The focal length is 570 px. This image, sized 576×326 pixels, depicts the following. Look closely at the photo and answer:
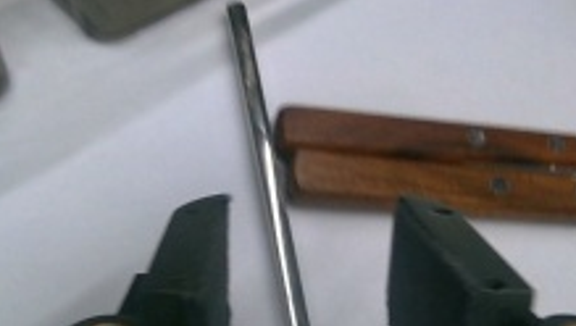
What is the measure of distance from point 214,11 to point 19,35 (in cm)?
6.8

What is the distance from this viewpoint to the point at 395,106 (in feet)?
0.655

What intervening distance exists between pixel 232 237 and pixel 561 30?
16.7 centimetres

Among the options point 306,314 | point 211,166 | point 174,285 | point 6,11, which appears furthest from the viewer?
point 6,11

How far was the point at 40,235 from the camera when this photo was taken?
0.151 m

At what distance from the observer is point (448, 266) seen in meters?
0.079

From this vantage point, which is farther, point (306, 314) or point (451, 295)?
point (306, 314)

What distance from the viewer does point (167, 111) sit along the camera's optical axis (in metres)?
0.183

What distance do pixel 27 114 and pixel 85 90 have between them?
19 mm

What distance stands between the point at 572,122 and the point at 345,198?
0.099 meters

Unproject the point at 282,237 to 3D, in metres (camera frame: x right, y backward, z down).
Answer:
(-0.002, -0.161, 0.021)

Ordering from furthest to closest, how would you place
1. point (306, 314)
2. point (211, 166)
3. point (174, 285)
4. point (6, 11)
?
point (6, 11) > point (211, 166) > point (306, 314) > point (174, 285)

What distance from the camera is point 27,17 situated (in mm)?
197

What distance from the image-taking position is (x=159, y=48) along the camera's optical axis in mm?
198

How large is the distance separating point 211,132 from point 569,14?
164 mm

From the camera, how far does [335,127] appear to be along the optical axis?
0.175 meters

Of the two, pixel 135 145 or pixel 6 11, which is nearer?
pixel 135 145

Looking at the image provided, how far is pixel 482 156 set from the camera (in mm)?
179

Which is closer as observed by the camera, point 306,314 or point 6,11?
point 306,314

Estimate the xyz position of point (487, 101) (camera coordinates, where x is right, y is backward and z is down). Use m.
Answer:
(0.071, -0.208, -0.022)

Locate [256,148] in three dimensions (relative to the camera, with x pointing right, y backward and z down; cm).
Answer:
(-1.0, -17.9, -0.4)

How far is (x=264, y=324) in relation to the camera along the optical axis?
0.479 feet
